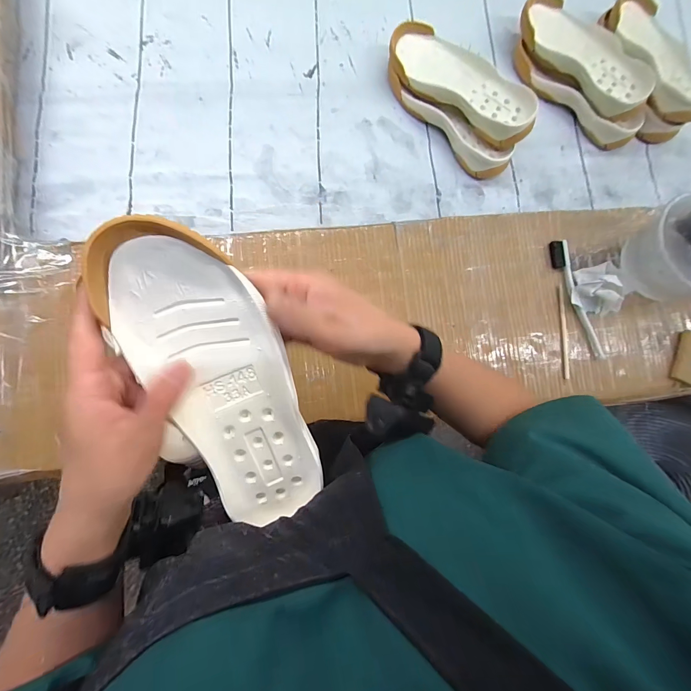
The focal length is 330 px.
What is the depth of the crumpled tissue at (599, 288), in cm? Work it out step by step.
Edges: (592, 266), (606, 315)
Real size across the view ~ 6.7 cm
Apparent size = sqrt((606 - 592)**2 + (315 - 266)**2) = 51 px
Depth = focal length * real size / apparent size = 330 * 6.7 / 51 = 43.4 cm
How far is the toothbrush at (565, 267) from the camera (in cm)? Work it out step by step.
Edges: (557, 241), (594, 358)
Real size across the view ~ 16.6 cm
Apparent size = sqrt((594 - 557)**2 + (358 - 241)**2) = 123 px
Depth = focal length * real size / apparent size = 330 * 16.6 / 123 = 44.5 cm
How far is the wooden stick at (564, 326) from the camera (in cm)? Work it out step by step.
Edges: (561, 283), (566, 380)
Real size across the view ~ 13.1 cm
Apparent size = sqrt((566 - 561)**2 + (380 - 283)**2) = 97 px
Depth = focal length * real size / apparent size = 330 * 13.1 / 97 = 44.6 cm
